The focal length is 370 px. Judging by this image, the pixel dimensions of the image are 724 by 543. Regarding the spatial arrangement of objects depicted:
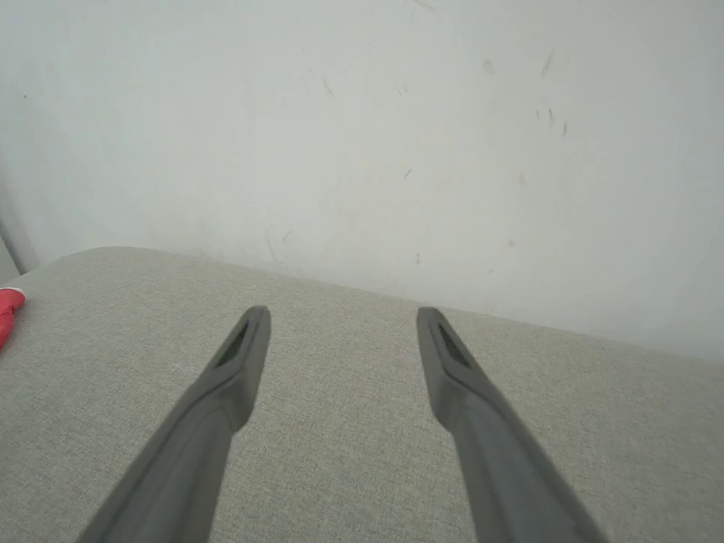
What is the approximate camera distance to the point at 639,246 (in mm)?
471

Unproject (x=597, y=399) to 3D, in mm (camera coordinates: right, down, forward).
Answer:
(200, 109, 319)

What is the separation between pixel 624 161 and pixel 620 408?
0.284 m

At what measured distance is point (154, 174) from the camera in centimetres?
66.1

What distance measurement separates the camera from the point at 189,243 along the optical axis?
713mm

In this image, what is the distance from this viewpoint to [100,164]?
69.0 centimetres

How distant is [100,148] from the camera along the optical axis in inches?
26.37

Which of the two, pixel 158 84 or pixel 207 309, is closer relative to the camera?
pixel 207 309

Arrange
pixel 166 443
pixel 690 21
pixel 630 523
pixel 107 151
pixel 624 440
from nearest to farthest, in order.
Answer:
pixel 166 443, pixel 630 523, pixel 624 440, pixel 690 21, pixel 107 151

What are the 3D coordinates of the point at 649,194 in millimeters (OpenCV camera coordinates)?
(339, -91, 440)

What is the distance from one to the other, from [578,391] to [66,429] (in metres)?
0.412

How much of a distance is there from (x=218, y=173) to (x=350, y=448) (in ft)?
1.702

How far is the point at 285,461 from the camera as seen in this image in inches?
9.60

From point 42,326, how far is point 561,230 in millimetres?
619

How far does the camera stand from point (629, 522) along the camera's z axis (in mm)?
225

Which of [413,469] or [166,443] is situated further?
[413,469]

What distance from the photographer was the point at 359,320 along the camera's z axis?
40.5 cm

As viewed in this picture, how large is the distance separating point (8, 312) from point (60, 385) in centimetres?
14.6

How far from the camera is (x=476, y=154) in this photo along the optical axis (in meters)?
0.478

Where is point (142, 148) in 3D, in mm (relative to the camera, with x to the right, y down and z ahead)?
(-397, -221, 641)

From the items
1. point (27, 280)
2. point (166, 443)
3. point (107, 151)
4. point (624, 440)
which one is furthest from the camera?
point (107, 151)

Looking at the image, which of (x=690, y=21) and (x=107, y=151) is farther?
(x=107, y=151)

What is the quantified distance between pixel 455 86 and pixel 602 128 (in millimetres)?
174
